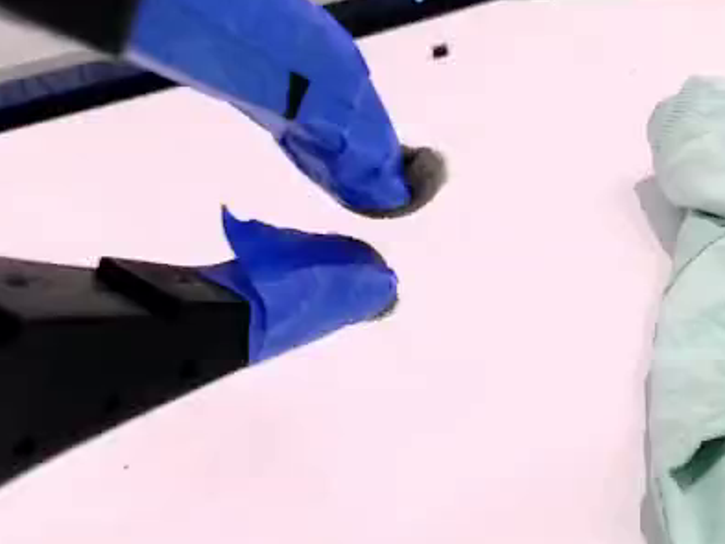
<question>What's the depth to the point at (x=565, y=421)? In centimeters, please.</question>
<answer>18.9</answer>
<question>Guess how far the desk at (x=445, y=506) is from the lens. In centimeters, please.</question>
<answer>17.4</answer>
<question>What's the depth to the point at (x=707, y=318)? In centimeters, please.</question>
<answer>21.1</answer>
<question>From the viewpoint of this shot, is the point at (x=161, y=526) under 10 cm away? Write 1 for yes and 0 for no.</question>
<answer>0</answer>
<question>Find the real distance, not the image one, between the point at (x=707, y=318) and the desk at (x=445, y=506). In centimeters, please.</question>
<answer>9.6</answer>
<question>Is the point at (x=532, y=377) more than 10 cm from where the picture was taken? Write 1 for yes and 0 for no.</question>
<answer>1</answer>
